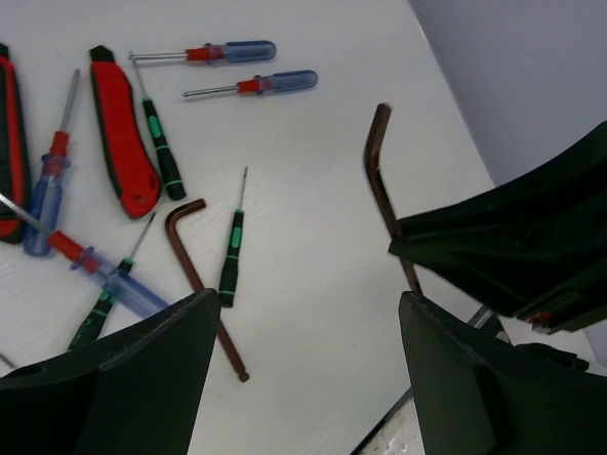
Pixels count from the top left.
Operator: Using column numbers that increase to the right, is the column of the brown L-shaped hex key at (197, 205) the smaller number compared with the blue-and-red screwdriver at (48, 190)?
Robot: no
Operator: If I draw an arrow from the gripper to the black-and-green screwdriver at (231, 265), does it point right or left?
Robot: left
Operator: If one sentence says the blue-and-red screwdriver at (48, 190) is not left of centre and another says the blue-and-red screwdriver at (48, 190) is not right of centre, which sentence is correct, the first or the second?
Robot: the second
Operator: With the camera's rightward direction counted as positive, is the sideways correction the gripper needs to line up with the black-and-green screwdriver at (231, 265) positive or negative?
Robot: negative
